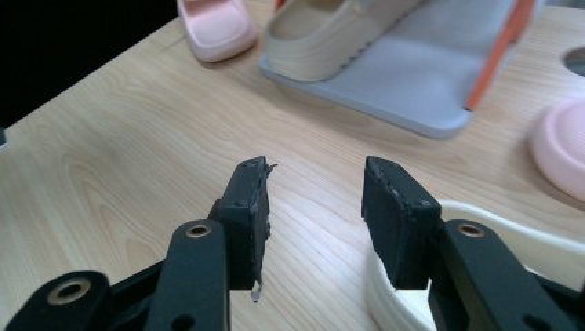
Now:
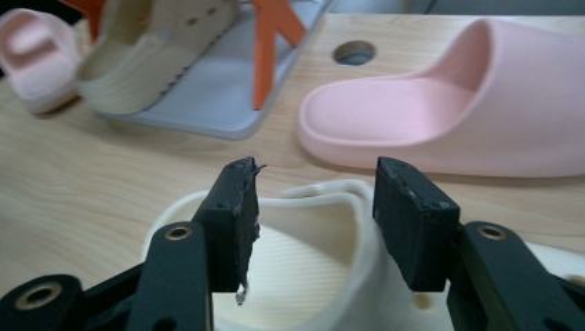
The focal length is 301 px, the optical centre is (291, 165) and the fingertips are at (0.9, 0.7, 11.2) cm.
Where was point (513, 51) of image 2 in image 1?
out of view
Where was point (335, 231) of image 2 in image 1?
out of view
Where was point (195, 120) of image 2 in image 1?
[385, 105]
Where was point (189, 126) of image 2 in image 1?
[378, 110]
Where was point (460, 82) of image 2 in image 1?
out of view
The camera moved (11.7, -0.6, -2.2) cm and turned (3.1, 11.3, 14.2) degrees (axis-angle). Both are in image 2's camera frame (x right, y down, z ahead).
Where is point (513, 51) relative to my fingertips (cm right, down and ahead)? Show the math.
Same point in image 1: out of view, so can't triangulate
Depth by eye ≈ 18.5 cm
Right of the camera ≈ 13.8 cm
Down from the camera ≈ -7.1 cm
From the fingertips = (right, down, depth) - fingertips = (13.8, -7.1, 18.5) - (0.9, 0.7, 11.2) = (12.9, -7.8, 7.3) cm
Between the fingers? no
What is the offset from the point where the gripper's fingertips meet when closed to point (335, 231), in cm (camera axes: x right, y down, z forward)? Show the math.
Same point in image 1: out of view, so can't triangulate
Depth by eye ≈ 17.6 cm
Right of the camera = (x - centre x) * depth / focal length = (335 - 291) * 17.6 / 301 = 2.6 cm
Down from the camera = (y - centre y) * depth / focal length = (231 - 165) * 17.6 / 301 = 3.9 cm
From the fingertips = (right, down, depth) - fingertips = (2.6, 3.9, 17.6) - (0.9, 0.7, 11.2) = (1.7, 3.2, 6.4) cm
Between the fingers? no
